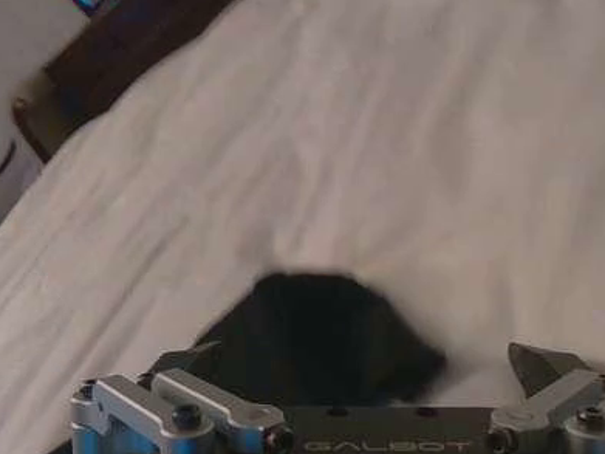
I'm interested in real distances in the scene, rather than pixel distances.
Prompt: Please estimate how far point column 386, row 123 lies from point column 194, row 333. A rough figure will do.
Response: 181 millimetres.

Prompt: Estimate the true distance between point column 214, row 240 and point column 304, row 134. A rough figure will do.
Response: 116 millimetres.

Prompt: Find the distance between point column 545, row 67 and point column 256, row 96. A rough figure will do.
Response: 424 millimetres.

Prompt: How far does the camera sit from point column 304, row 134? A rough figure will do.
Response: 506 millimetres.

Prompt: Give the depth of point column 194, row 333 relative to the camera. A rough figure will do.
Response: 387 millimetres.

Prompt: Say the depth of point column 256, row 96. A rough figure will do.
Response: 682 millimetres.

Prompt: Estimate the extra distance from the camera to point column 214, row 240 compared with point column 386, row 123. A rough figure will do.
Response: 89 millimetres.

Prompt: Quick one: point column 545, row 67 nearer the lens than point column 268, row 20? True or false?
Response: True.

